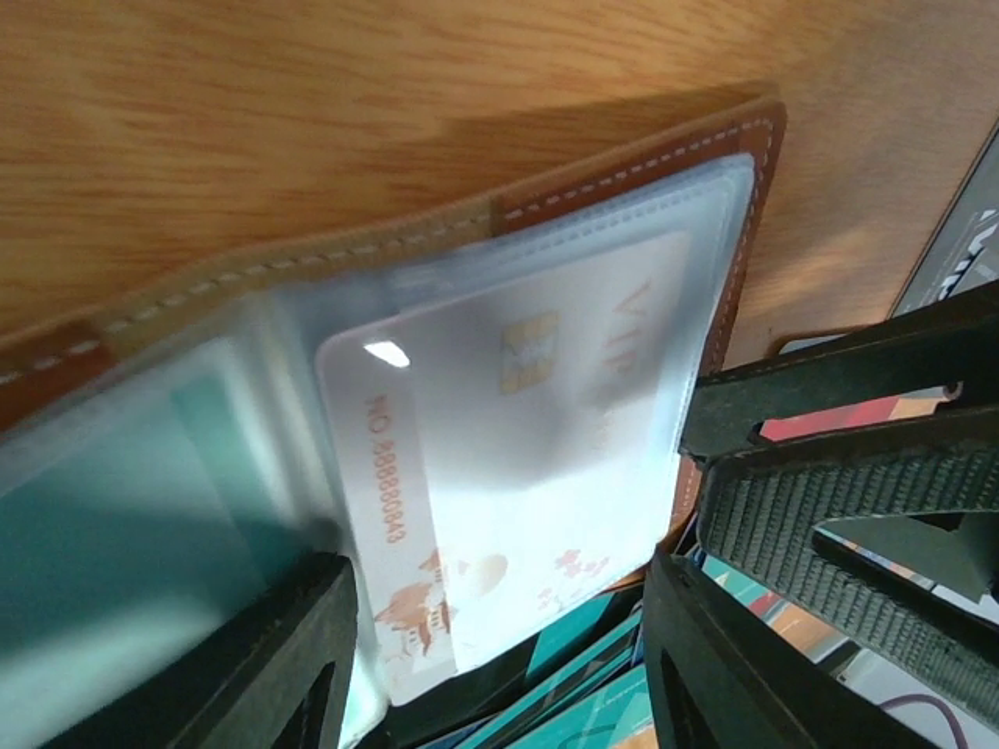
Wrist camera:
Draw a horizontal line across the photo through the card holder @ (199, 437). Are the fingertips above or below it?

Below.

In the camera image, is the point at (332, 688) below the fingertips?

Yes.

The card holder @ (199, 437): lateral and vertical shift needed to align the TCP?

35 millimetres to the left / 34 millimetres up.

